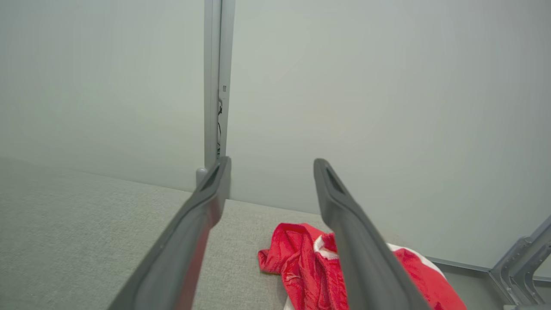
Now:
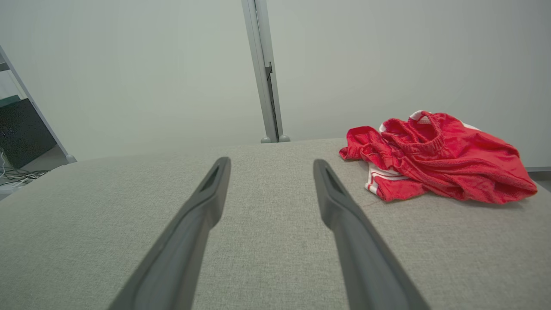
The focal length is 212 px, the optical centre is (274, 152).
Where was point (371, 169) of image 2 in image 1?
[286, 305]
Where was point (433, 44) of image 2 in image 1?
[404, 120]
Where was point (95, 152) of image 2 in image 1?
out of view
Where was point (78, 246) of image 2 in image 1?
out of view
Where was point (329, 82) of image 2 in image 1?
[288, 127]
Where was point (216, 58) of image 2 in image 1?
[159, 62]
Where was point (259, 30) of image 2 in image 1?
[219, 46]
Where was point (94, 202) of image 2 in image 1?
out of view
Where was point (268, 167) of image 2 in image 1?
hidden
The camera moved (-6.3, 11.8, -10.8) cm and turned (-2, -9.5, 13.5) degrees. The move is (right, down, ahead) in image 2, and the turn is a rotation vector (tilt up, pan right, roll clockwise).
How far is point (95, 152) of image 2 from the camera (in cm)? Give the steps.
Same point in image 1: out of view, so can't triangulate
Depth ≈ 93.8 cm
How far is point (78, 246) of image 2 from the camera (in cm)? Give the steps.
Same point in image 1: out of view, so can't triangulate
Depth ≈ 27.9 cm
